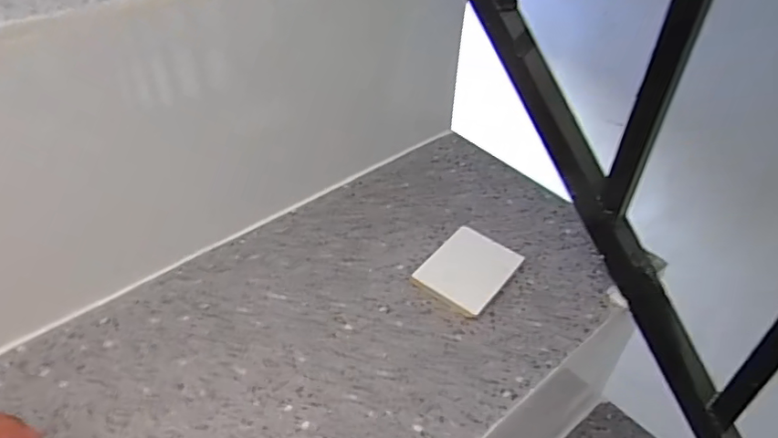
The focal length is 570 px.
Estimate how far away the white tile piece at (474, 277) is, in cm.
49.6
